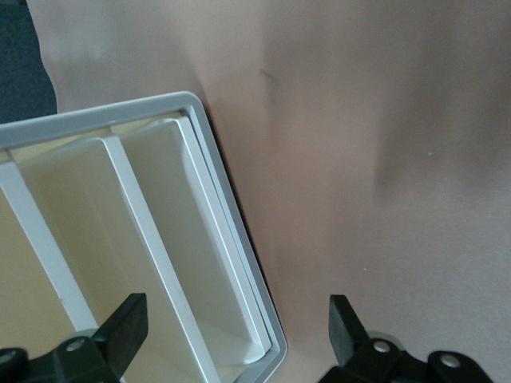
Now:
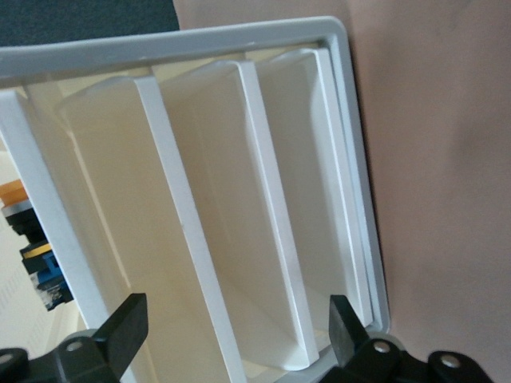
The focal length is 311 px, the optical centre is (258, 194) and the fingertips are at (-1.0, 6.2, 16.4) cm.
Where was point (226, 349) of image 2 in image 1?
out of view
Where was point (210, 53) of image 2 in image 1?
[71, 133]
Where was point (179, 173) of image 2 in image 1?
[51, 249]
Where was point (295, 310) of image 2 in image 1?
[194, 354]
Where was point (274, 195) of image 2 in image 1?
[156, 251]
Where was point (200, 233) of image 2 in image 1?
[82, 303]
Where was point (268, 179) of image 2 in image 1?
[148, 237]
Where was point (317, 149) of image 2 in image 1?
[196, 203]
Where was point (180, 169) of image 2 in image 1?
[51, 245]
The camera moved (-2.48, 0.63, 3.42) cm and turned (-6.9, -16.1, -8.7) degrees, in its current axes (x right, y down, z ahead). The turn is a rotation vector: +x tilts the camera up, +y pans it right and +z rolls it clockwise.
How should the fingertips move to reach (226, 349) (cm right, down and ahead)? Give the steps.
Same point in image 1: out of view, so can't triangulate
Depth by eye ≈ 21.4 cm
Right of the camera = (x - centre x) × depth / focal length = (226 - 258) × 21.4 / 311 = -2.2 cm
Down from the camera = (y - centre y) × depth / focal length = (349 - 194) × 21.4 / 311 = 10.7 cm
Offset = (right, down, depth) - fingertips = (-2.2, 10.7, 21.4) - (-1.0, 6.2, 16.4) = (-1.2, 4.5, 5.0) cm
Between the fingers? no
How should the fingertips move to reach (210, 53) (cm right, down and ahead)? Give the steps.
Same point in image 1: (71, 133)
Lens distortion: small
With the camera's turn undone = (71, 133) rotated by (6.9, 16.1, 8.7) degrees = (183, 83)
Disparity in y = 83 - 53 = 30 px
Pixels from centre = 83 - 194 = -111 px
Depth = (focal length × move down - pixels from centre × move ahead) / disparity = (311 × 0.63 - (-111) × 3.42) / 30 = (195.93 - (-379.62)) / 30 = 575.55 / 30 = 19.2 cm
Right of the camera = (x - centre x) × depth / focal length = (210 - 258) × 19.2 / 311 = -3.0 cm
Down from the camera = (y - centre y) × depth / focal length = (53 - 194) × 19.2 / 311 = -8.7 cm
Offset = (right, down, depth) - fingertips = (-3.0, -8.7, 19.2) - (-1.0, 6.2, 16.4) = (-2.0, -14.9, 2.8) cm
Between the fingers? no
